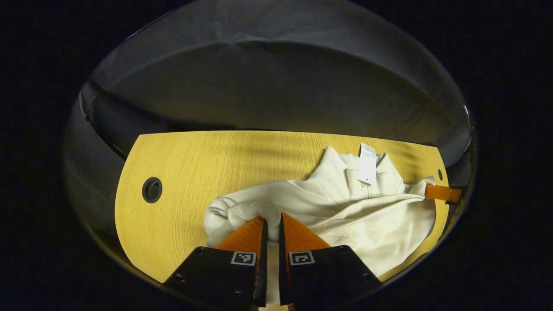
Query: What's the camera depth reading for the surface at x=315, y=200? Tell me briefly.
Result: 18.3 centimeters.
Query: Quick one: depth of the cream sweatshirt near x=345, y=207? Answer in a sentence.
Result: It's about 17.9 centimeters away.
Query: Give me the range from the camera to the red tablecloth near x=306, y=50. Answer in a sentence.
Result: No red tablecloth in view, so I can't say.
